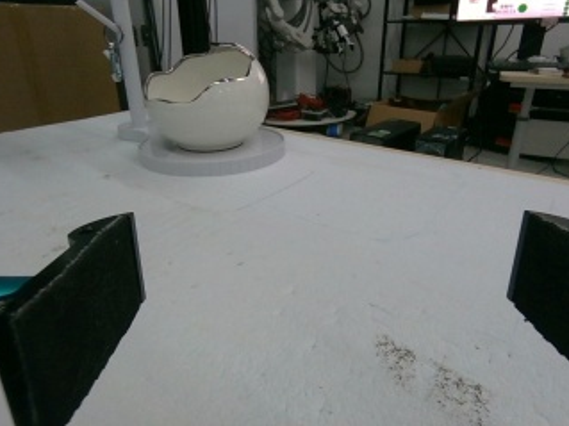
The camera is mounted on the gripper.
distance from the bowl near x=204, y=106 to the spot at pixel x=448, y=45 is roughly 300cm
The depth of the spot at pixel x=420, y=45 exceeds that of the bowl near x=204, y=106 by 257cm.
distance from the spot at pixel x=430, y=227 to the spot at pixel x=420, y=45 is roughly 310cm
